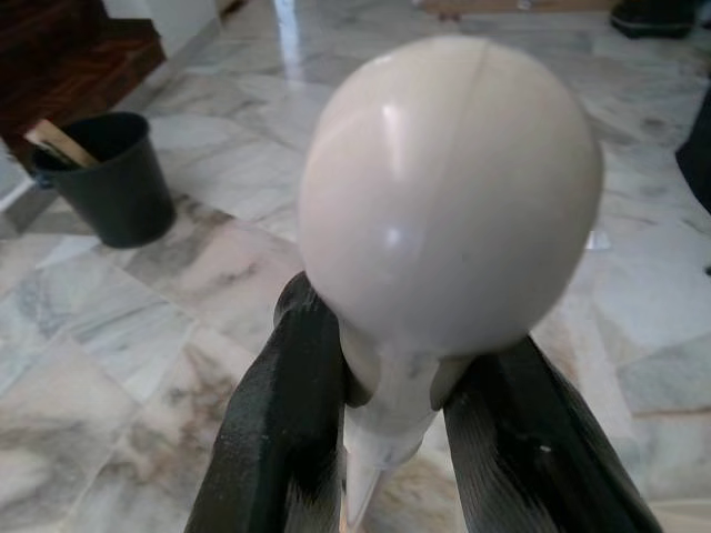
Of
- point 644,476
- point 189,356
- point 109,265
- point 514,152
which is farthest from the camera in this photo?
point 109,265

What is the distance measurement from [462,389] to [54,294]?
4.362ft

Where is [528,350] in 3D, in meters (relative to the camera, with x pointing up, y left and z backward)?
(-0.014, -0.029, -0.077)

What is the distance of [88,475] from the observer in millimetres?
827

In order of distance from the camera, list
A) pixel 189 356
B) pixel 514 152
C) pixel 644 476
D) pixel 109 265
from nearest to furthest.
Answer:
pixel 514 152 < pixel 644 476 < pixel 189 356 < pixel 109 265

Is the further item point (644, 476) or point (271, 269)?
point (271, 269)

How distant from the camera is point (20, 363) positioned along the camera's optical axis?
100.2cm

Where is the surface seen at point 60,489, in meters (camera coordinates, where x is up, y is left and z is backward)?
(-0.402, 0.538, -0.816)

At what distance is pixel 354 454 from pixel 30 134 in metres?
1.311

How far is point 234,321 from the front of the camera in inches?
40.86

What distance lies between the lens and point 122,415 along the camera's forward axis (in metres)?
0.899

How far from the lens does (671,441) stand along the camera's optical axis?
0.799 m

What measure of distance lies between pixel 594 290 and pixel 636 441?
0.339m

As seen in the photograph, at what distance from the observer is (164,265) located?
118.7 cm

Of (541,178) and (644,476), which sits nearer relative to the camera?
(541,178)

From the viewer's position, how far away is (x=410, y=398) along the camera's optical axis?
0.237 ft

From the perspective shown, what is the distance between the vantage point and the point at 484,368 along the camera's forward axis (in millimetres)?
74

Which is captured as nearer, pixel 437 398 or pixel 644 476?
pixel 437 398

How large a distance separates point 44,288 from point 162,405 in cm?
53.8

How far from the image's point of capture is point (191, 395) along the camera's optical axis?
916 millimetres

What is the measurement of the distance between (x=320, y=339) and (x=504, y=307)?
0.030 m

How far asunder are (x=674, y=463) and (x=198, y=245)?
1150mm

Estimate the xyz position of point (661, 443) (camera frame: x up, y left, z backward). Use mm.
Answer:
(-314, -532, -797)
